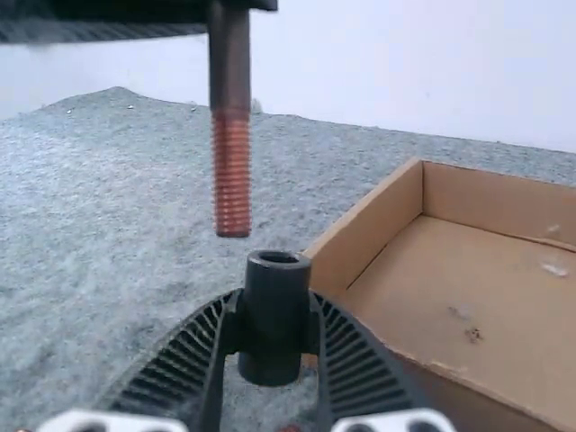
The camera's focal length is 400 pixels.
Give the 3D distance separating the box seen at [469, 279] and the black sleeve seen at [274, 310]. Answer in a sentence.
The box seen at [469, 279] and the black sleeve seen at [274, 310] are 14.6 cm apart.
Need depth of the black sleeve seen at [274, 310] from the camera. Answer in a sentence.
The photo places the black sleeve seen at [274, 310] at a depth of 11.2 cm.
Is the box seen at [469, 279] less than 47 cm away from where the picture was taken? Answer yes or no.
yes
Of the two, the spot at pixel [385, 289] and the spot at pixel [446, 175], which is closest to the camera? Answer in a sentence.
Weighing the spot at pixel [385, 289] against the spot at pixel [446, 175] for camera distance, the nearer is the spot at pixel [385, 289].
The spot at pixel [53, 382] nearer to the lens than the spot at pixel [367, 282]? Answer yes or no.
yes
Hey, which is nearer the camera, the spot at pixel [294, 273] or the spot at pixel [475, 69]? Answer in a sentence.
Of the spot at pixel [294, 273] and the spot at pixel [475, 69], the one in front from the camera's view is the spot at pixel [294, 273].
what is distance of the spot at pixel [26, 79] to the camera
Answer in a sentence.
The estimated depth of the spot at pixel [26, 79] from the camera is 79.8 cm.
